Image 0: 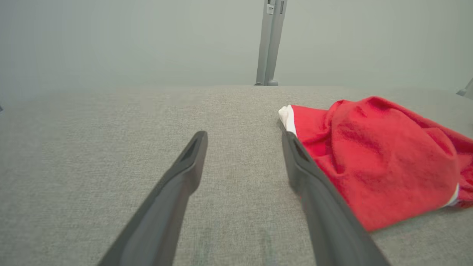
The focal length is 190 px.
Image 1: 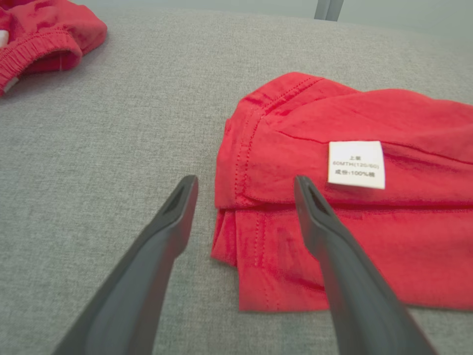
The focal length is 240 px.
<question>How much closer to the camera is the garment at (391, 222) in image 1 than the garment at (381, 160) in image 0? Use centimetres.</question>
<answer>2.6 centimeters</answer>
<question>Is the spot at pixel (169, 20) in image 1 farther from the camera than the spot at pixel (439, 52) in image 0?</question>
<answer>no</answer>
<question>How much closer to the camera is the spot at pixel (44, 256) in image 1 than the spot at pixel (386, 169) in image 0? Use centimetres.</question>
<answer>2.5 centimeters</answer>
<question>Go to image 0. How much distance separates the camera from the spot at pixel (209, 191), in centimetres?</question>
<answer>18.4 centimeters</answer>
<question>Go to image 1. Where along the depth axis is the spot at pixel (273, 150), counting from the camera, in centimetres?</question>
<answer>12.5 centimeters</answer>
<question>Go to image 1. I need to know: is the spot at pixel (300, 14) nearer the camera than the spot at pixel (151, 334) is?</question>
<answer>no</answer>
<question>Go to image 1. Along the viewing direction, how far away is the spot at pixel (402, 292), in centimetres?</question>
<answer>11.3 centimeters</answer>
